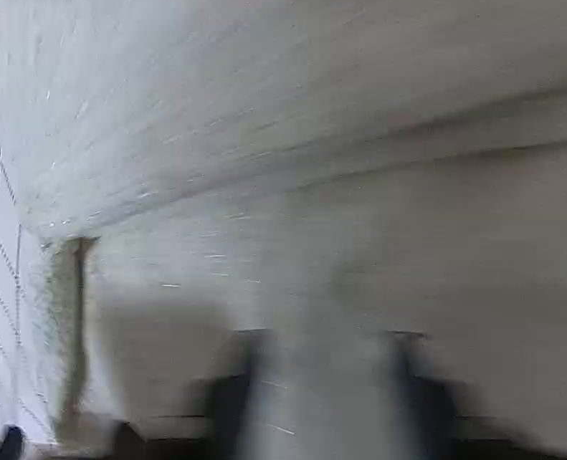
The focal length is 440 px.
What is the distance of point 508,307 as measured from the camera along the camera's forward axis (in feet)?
0.501

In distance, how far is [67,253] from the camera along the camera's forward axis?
291 millimetres

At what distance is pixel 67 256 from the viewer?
29.1cm

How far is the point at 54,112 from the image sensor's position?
0.841ft
